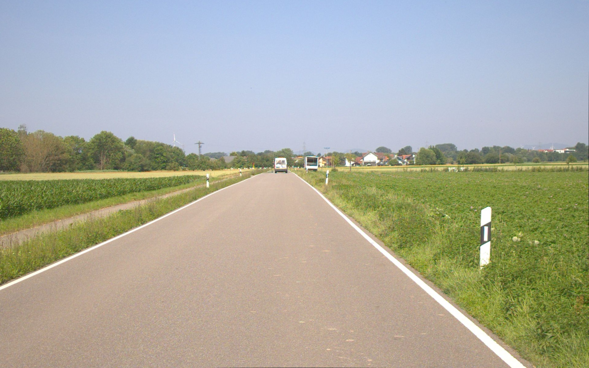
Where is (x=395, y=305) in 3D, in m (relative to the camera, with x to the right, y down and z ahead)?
(1.12, 1.36, 11.48)

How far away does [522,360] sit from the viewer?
835 centimetres

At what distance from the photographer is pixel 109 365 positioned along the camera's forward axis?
8.00 m

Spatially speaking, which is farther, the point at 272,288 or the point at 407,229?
the point at 407,229

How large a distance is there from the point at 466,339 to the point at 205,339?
7.51ft

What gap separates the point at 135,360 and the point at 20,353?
1.20 meters

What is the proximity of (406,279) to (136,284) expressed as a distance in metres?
3.63

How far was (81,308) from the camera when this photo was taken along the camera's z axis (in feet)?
37.5

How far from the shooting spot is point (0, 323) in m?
10.6

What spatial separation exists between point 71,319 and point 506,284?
457 centimetres

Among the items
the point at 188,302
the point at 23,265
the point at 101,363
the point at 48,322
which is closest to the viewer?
the point at 101,363

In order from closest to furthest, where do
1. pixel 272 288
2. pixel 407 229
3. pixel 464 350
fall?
pixel 464 350, pixel 272 288, pixel 407 229

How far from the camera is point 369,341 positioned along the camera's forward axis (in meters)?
9.05

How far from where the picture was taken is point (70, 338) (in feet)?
31.3

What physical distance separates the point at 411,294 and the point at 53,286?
4.80m

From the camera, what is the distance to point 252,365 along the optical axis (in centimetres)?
793

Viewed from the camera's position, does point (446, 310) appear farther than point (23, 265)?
No

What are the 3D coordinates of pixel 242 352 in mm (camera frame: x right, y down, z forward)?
(-406, 1380, 8476)

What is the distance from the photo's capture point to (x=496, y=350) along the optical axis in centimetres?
865

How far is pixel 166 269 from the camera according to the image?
51.2 ft

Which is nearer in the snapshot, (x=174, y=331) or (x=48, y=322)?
(x=174, y=331)

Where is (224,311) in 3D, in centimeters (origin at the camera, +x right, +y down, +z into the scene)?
(-69, 133, 1071)

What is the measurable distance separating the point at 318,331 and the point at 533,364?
2.15m
